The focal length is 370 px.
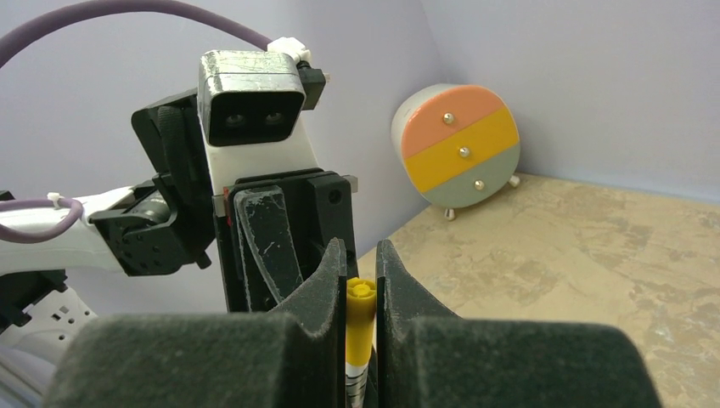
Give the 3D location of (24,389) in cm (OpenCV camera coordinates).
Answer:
(-59.8, 31.5, 63.3)

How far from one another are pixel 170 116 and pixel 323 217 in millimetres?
114

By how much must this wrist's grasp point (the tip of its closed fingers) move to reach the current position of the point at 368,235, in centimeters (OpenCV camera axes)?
(0.7, 4.7, 74.1)

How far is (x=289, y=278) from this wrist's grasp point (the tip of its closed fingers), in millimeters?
45

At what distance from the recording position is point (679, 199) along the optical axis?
1.827ft

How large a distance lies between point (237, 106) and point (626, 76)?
2.033 ft

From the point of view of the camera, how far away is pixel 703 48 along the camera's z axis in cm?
45.9

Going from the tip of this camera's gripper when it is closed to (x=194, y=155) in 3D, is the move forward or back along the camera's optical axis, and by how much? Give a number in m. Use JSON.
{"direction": "forward", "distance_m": 0.077}

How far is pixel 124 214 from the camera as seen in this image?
0.886 feet

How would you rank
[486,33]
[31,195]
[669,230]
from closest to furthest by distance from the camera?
1. [669,230]
2. [31,195]
3. [486,33]

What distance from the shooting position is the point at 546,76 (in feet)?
2.175

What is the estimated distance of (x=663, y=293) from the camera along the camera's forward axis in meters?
0.450

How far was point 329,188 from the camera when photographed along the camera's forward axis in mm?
186

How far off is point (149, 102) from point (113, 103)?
0.177 ft

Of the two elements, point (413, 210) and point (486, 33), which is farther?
point (413, 210)

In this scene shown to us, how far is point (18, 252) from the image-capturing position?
31.1cm

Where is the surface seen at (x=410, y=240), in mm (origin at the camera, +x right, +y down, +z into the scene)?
(95, 69, 800)

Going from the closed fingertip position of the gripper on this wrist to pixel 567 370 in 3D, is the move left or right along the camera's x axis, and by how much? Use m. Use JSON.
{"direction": "right", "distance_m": 0.019}

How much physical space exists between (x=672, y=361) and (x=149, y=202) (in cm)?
53.0

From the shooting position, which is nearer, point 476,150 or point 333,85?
point 476,150

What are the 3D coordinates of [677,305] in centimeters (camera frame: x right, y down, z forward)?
(37.0, 11.5, 43.1)

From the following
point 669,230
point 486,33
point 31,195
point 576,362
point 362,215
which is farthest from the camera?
point 362,215

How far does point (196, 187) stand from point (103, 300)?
607 mm

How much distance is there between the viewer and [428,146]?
0.710 m

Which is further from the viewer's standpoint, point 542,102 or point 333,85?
point 333,85

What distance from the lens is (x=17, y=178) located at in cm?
58.4

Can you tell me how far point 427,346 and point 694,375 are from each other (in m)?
0.494
